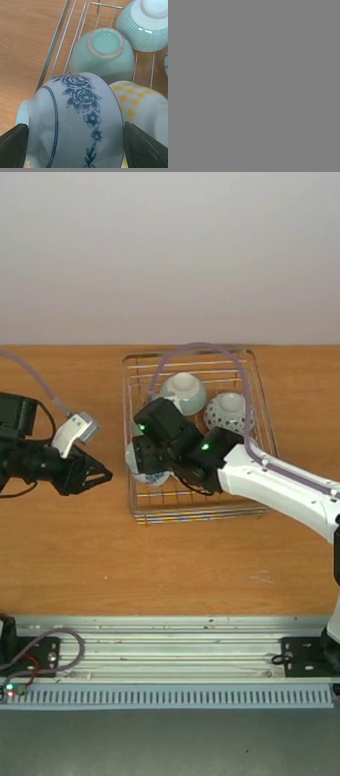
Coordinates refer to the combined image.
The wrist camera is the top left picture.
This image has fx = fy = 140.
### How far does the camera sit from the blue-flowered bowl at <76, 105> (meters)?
0.095 meters

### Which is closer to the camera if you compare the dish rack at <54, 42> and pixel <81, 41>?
pixel <81, 41>

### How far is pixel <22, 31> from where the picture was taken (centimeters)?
31.9 centimeters

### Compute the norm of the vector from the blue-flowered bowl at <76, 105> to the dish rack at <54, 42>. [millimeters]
248 millimeters

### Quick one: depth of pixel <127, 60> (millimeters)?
212 millimeters

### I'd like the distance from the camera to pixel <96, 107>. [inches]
3.8 inches

